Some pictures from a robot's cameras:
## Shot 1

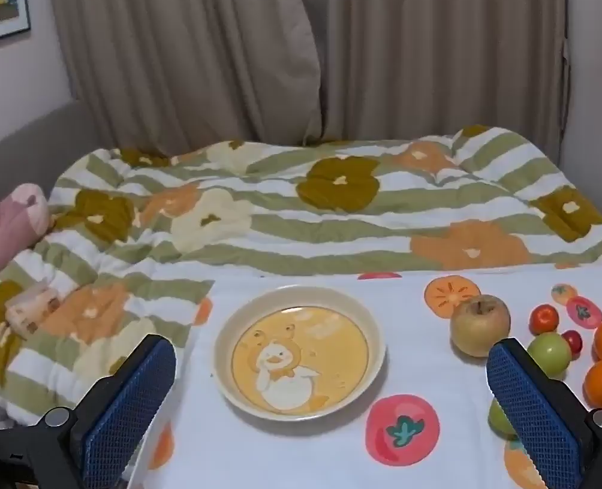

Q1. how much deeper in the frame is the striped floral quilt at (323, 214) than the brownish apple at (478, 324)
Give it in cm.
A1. 66.5 cm behind.

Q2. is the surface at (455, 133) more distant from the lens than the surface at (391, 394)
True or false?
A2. True.

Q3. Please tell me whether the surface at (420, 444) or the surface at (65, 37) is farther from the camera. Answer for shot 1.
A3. The surface at (65, 37) is further away.

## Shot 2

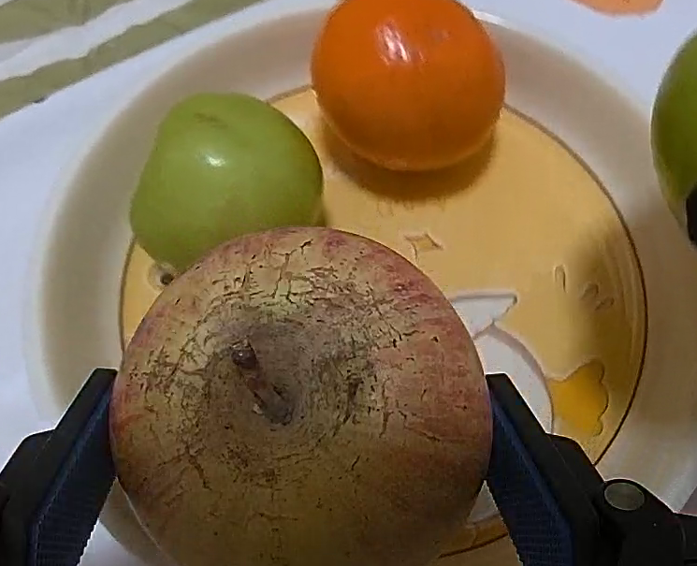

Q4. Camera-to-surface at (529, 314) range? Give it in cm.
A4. Maybe 16.6 cm.

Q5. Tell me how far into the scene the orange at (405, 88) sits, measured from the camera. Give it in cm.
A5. Approximately 15.2 cm.

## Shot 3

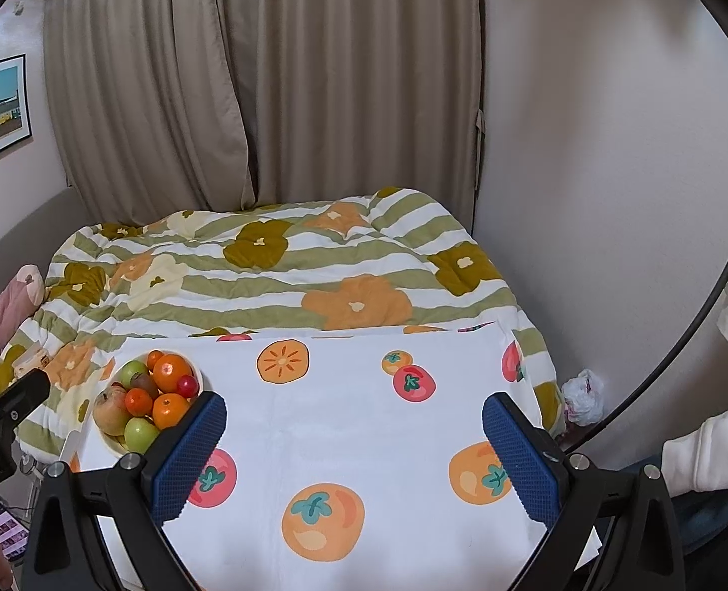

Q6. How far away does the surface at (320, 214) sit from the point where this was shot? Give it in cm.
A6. It's roughly 119.3 cm from the lens.

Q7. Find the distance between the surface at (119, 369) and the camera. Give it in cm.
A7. Looks like 37.2 cm.

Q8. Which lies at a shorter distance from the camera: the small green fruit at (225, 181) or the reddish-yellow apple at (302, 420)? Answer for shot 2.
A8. It's the reddish-yellow apple.

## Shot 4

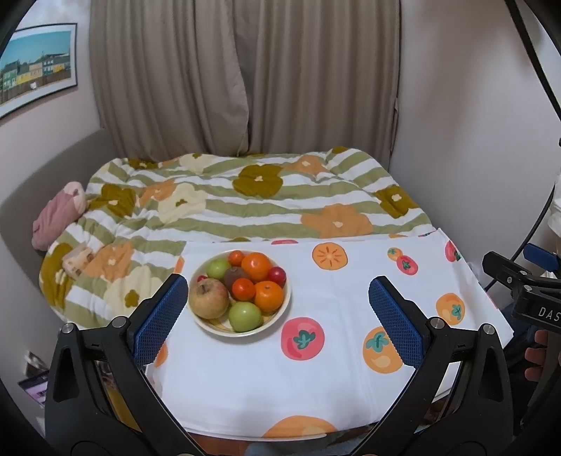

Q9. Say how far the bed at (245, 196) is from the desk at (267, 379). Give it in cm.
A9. About 82.9 cm.

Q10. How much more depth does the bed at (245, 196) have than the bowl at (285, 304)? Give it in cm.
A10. 66.2 cm, approximately.

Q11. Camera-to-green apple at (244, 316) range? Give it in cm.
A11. It's 31.4 cm away.

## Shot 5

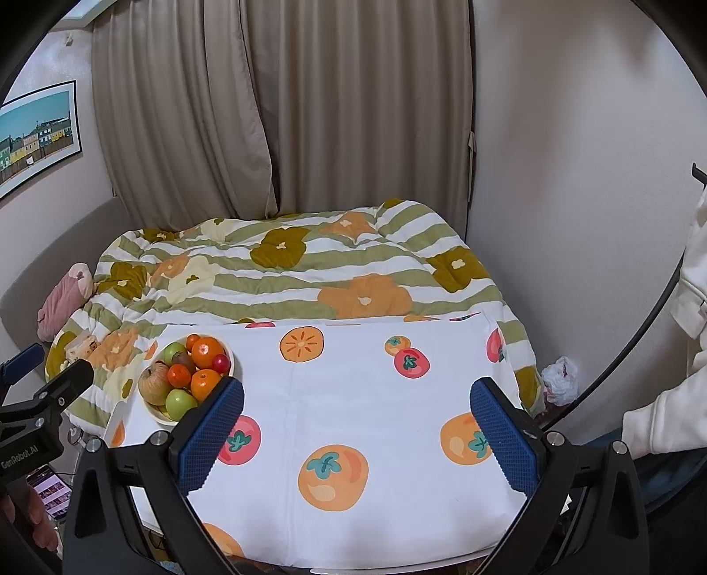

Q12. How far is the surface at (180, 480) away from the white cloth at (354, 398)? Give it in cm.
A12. It comes to 35.2 cm.

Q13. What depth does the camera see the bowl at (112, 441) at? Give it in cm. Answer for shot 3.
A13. Looks like 28.8 cm.

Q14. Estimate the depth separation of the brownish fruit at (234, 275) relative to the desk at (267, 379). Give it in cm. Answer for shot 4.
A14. Roughly 9.7 cm farther from the camera.

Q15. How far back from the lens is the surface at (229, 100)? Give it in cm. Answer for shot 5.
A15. 89.0 cm from the camera.

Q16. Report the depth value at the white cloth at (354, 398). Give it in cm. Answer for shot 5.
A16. Around 39.0 cm.

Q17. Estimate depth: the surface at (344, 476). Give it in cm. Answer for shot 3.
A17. The surface at (344, 476) sits about 30.9 cm away.

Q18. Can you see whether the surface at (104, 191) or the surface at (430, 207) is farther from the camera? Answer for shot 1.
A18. The surface at (104, 191) is more distant.

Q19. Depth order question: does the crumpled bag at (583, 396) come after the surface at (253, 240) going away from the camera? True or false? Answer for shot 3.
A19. False.

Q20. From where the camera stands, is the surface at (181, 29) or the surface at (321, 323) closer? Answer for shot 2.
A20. It's the surface at (321, 323).

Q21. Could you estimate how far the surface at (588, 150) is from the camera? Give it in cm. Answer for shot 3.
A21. Estimated at 61.1 cm.

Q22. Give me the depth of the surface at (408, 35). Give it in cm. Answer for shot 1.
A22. I'd say 118.1 cm.

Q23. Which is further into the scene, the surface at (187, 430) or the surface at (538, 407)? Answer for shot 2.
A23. The surface at (538, 407) is deeper.

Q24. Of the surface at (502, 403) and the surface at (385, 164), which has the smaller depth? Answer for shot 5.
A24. The surface at (502, 403) is in front.

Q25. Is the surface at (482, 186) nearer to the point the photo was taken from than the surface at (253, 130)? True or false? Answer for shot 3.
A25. False.

